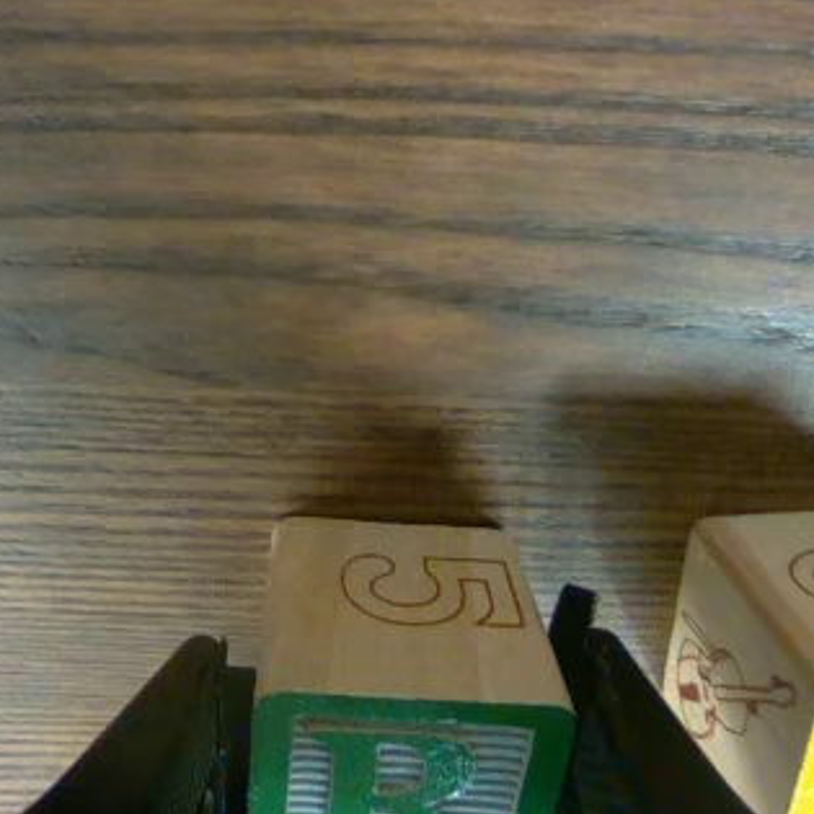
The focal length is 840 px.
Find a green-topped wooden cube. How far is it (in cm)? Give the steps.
Position in the image: (414, 706)
Opposite edges: (258, 680), (565, 695)
Span in the image = √((565 − 258)² + (695 − 680)²) = 307 px
True span ≈ 2.8 cm
Distance = focal length × true span ÷ span in the image = 840 × 2.8 ÷ 307 = 7.7 cm
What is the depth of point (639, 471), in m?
0.104
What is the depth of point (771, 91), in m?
0.087
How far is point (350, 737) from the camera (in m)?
0.077
